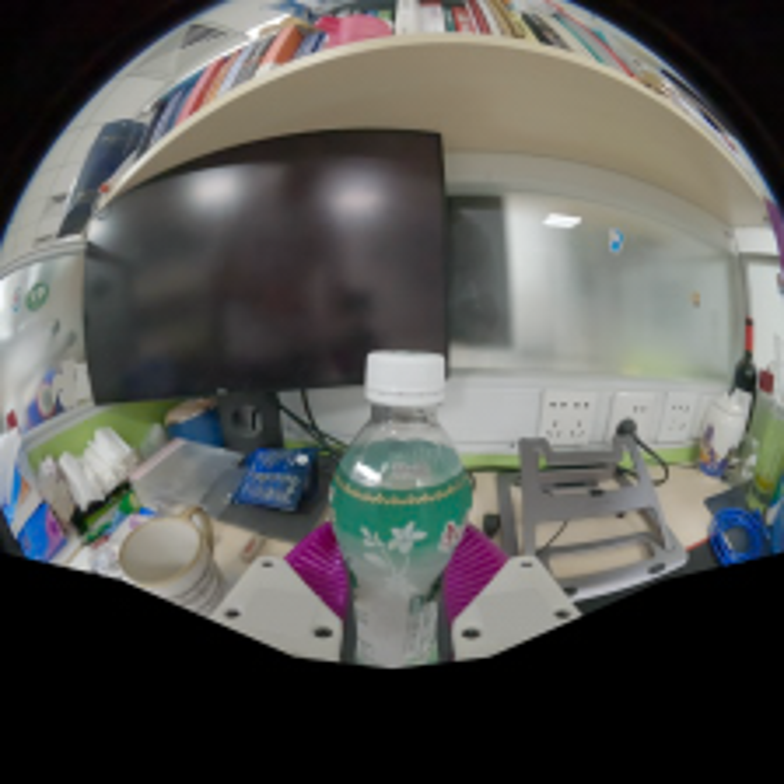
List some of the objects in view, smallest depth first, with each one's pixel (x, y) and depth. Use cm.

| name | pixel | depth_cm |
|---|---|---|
| white ceramic mug | [169, 558] | 19.0 |
| black monitor | [267, 267] | 30.6 |
| grey laptop stand | [558, 484] | 31.6 |
| blue snack packet | [285, 481] | 35.1 |

